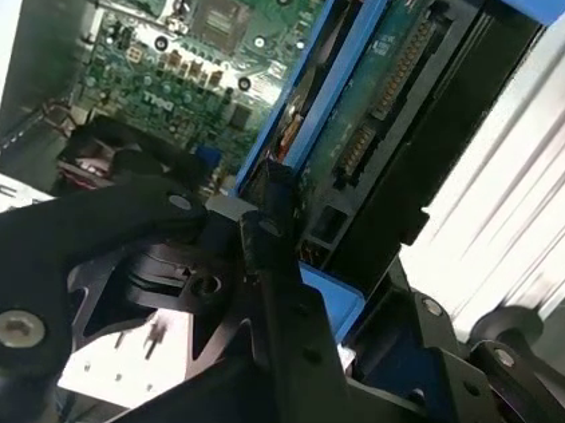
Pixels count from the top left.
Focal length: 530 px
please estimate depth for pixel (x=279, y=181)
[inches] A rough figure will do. approx. 6 inches
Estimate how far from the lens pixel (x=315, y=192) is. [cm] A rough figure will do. approx. 13 centimeters
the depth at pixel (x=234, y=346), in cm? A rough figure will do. approx. 9 centimeters
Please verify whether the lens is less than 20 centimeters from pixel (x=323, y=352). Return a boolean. true
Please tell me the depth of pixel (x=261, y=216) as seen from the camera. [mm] approx. 124 millimeters
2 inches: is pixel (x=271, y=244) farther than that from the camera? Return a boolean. true
